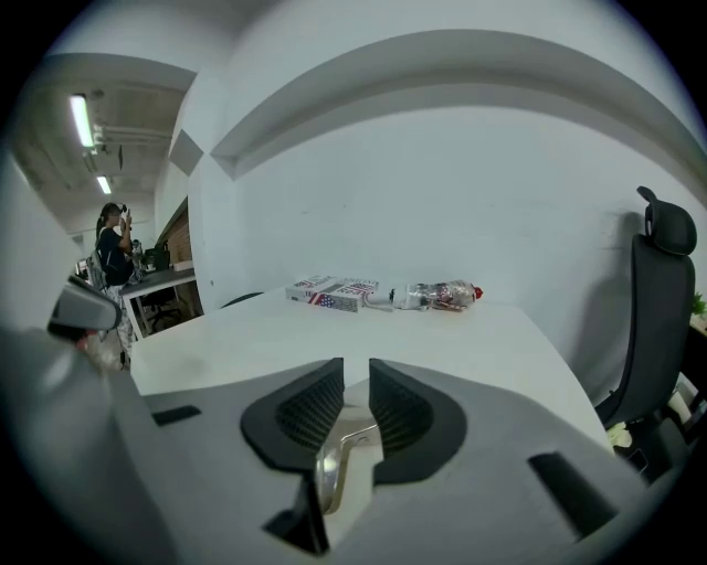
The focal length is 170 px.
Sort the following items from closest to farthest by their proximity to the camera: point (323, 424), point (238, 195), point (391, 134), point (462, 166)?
point (323, 424) < point (462, 166) < point (391, 134) < point (238, 195)

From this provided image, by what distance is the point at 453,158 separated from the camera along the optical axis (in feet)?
1.147

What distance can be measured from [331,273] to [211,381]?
0.487 meters

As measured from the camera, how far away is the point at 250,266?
0.859 meters

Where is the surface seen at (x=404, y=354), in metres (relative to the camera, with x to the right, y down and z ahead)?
(0.082, 0.122, 0.249)

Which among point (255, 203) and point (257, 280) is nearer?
point (255, 203)

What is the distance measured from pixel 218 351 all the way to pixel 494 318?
1.944 ft

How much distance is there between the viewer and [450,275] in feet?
1.426

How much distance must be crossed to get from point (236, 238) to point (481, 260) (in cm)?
116.0

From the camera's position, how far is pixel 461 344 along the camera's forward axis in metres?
0.256

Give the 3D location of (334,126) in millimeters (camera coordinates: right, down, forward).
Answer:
(-70, -543, 464)

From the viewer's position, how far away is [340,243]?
0.568 m

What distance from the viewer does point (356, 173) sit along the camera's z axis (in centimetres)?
48.1

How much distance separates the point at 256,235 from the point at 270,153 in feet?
1.331

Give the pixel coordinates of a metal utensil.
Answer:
(330,469)

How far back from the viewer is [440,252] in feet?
1.419

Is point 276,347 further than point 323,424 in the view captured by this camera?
Yes

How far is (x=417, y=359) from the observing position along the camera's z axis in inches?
9.31
